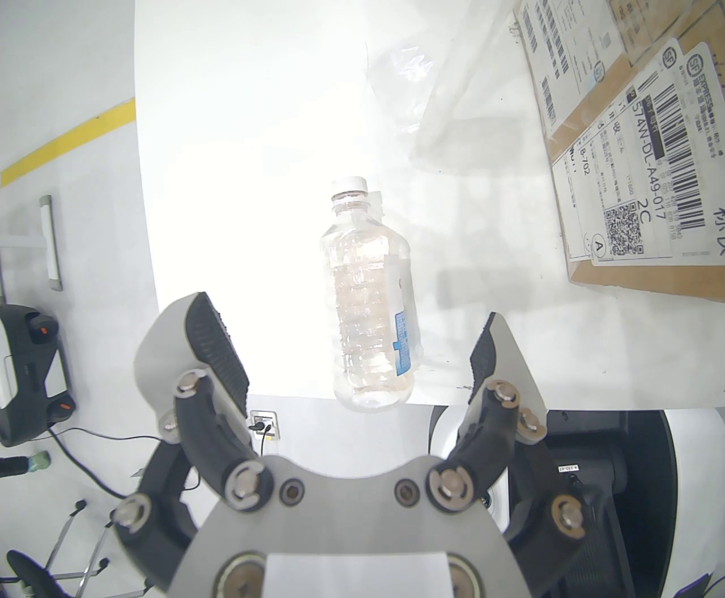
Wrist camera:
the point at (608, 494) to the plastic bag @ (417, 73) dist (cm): 77.2
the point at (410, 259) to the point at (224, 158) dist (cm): 22.1
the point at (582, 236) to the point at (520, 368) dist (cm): 14.0
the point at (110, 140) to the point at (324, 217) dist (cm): 153.0
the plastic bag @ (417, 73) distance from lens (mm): 226
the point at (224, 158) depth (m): 0.278
